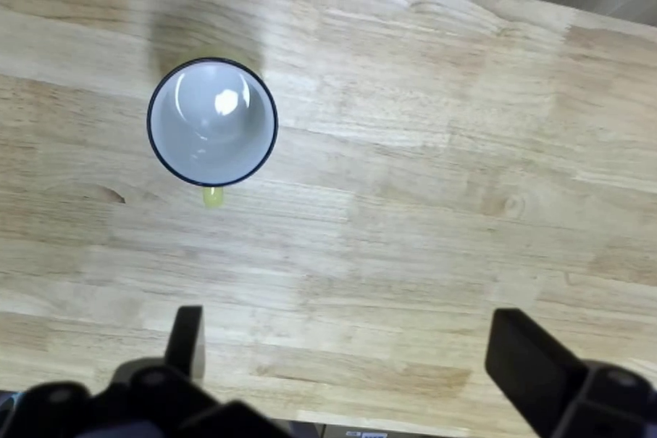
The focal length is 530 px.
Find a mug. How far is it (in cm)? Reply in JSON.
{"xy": [211, 122], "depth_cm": 46.7}
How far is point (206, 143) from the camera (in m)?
0.46
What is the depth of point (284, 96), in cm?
46.8
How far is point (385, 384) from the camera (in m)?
0.67
